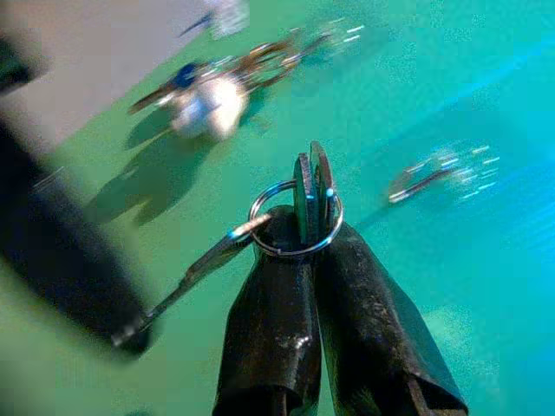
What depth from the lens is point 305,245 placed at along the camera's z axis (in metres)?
0.078

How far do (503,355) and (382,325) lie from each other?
3.20 inches

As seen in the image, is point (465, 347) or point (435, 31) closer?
point (465, 347)

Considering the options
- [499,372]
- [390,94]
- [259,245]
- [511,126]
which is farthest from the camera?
[390,94]

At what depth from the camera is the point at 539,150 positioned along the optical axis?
129 mm

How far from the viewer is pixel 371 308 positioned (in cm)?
6.1

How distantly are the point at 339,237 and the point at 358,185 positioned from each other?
0.084m

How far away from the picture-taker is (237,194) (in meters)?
0.186

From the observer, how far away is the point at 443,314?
0.123m

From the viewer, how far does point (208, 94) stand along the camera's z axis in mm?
188

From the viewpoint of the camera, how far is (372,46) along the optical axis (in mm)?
182

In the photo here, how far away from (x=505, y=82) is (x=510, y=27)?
30mm

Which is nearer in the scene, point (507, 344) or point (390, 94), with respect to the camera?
point (507, 344)

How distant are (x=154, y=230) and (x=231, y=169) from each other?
58 millimetres

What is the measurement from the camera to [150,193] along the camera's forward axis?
0.216 meters

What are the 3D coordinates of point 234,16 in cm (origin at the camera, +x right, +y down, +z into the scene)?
(-2.8, -13.9, 25.1)

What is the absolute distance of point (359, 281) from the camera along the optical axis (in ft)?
0.216

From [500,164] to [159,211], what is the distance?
0.174 metres

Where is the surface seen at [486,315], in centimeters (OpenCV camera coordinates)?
(7.3, 3.8, 11.7)

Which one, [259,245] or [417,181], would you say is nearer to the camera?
[259,245]

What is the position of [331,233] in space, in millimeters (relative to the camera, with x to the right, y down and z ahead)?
(13, 6, 76)

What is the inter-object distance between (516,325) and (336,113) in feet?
0.386

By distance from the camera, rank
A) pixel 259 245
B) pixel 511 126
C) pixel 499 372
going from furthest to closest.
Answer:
pixel 511 126 → pixel 499 372 → pixel 259 245
